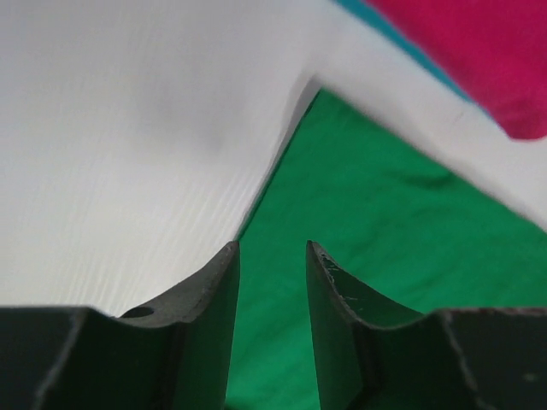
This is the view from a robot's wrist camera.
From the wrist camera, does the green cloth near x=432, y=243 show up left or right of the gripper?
Right, as far as I can tell.
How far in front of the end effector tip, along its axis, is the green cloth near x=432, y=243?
Something like 3.5 centimeters.
